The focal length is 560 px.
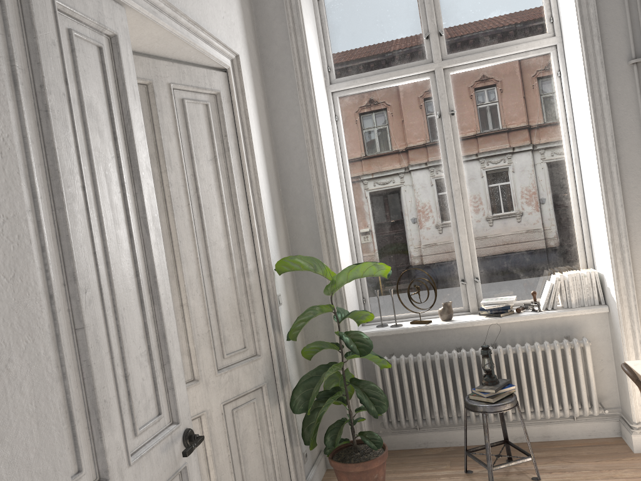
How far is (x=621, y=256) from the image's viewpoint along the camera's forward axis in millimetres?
3609

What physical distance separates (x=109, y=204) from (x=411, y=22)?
3.12m

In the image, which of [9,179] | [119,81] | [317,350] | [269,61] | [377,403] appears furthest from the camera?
[269,61]

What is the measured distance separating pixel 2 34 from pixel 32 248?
2.12ft

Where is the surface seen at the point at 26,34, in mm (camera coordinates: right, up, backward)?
(-928, 666, -1753)

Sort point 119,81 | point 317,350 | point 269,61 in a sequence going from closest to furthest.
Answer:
point 119,81
point 317,350
point 269,61

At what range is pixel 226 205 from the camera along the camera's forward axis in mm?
3291

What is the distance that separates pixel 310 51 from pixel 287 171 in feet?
2.92

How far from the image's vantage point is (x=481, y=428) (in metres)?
4.13

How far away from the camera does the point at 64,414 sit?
1680 mm

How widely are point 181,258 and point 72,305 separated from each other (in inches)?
46.5

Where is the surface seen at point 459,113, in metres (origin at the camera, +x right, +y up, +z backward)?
(1.07, 1.02, -4.27)

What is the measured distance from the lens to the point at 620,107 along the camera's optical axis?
356 centimetres

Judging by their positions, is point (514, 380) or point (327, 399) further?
point (514, 380)

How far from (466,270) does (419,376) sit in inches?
35.0

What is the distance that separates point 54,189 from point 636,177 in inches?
134

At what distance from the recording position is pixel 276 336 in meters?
3.49

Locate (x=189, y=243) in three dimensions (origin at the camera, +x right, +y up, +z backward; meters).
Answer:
(-0.71, 0.01, -3.01)

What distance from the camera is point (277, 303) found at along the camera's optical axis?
3.51m

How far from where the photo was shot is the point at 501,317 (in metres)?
4.01

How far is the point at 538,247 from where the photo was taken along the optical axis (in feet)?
13.8

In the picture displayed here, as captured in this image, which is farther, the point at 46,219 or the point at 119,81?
the point at 119,81

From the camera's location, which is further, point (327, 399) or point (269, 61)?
point (269, 61)
